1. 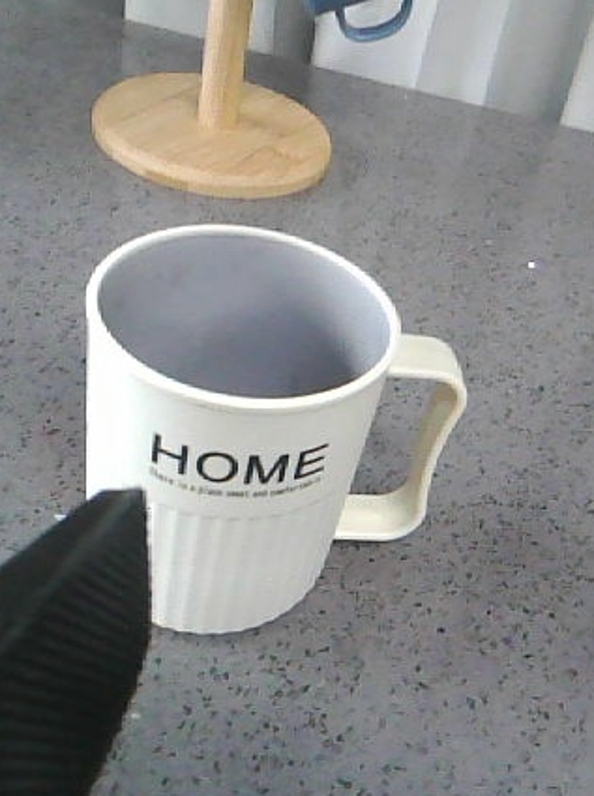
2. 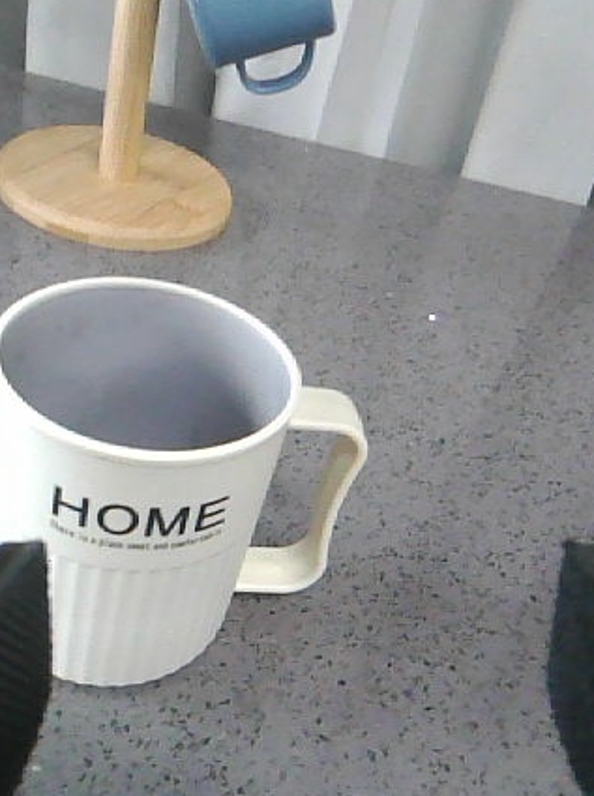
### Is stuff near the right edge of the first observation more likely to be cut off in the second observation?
no

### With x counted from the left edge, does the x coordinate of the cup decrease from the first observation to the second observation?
yes

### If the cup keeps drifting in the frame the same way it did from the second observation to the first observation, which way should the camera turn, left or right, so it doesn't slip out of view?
right

